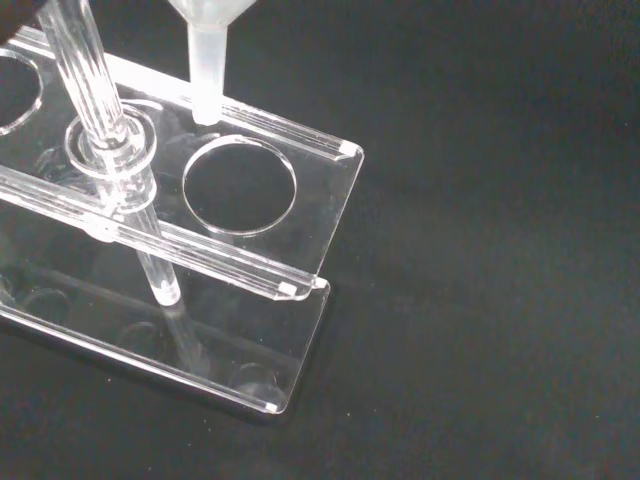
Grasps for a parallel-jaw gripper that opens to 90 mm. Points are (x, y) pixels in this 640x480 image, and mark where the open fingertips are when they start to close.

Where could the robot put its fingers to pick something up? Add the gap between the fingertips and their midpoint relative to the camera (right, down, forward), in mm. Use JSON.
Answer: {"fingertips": [[238, 152], [273, 99]], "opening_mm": 30, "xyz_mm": [-28, -49, 259]}

